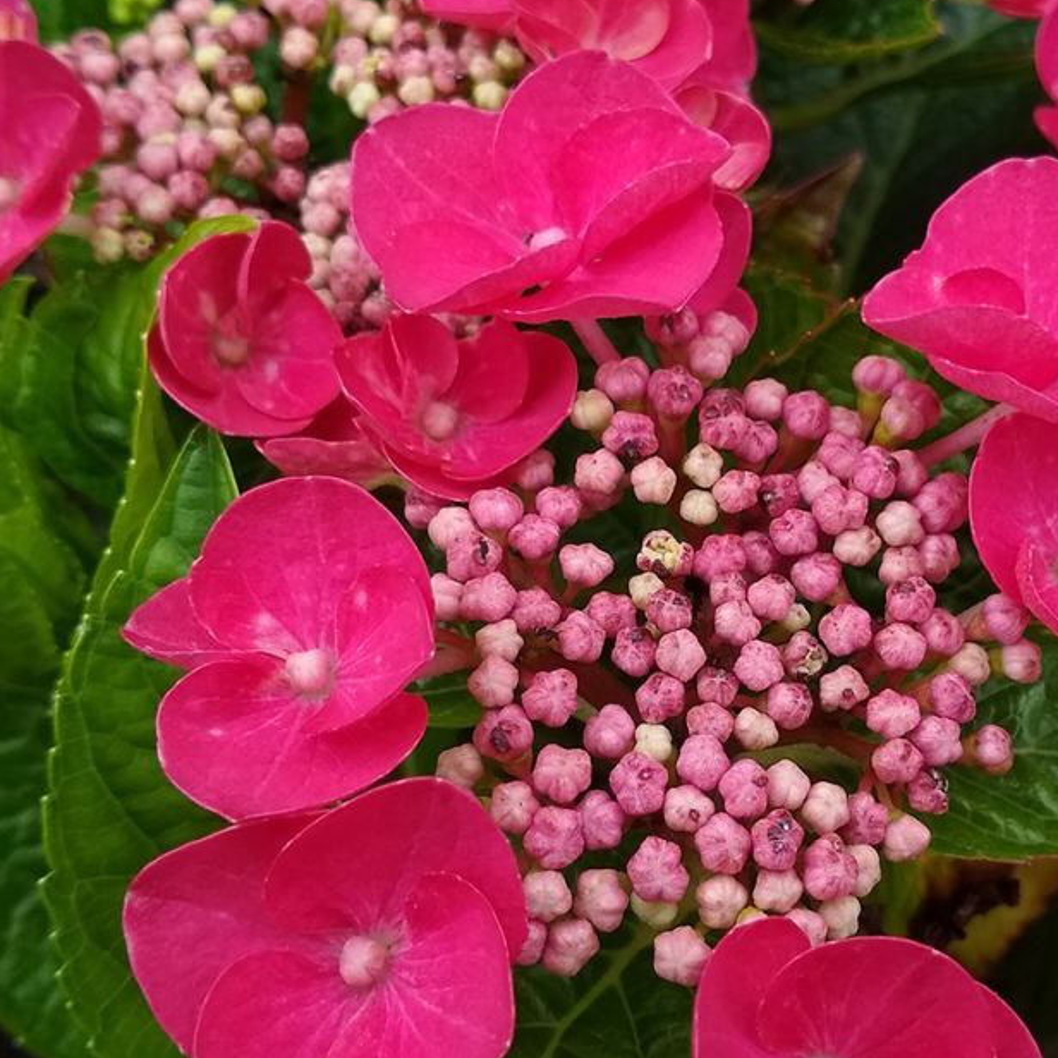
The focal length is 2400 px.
The distance from the camera to the green leaf at 122,760 is 0.301 m.
The camera's distance to the flower bud cluster at 718,653 comes out to 0.284 m.
The true width of the flower bud cluster at 718,653 is 0.070 m.
